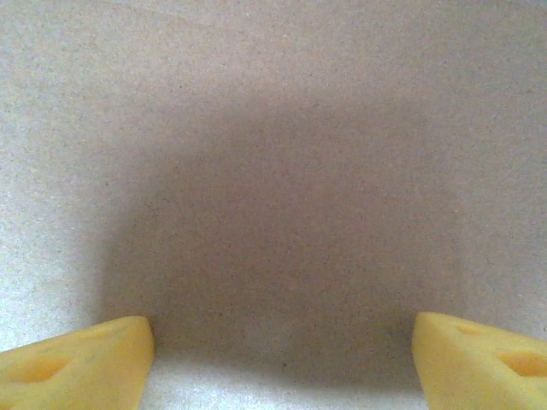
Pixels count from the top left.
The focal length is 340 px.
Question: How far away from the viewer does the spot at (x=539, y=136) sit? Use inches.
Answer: About 3.9 inches.

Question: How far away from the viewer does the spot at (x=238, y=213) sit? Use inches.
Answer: About 3.8 inches.

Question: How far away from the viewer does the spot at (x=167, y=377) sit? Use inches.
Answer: About 3.8 inches.

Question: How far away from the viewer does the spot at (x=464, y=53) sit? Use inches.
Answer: About 3.8 inches.

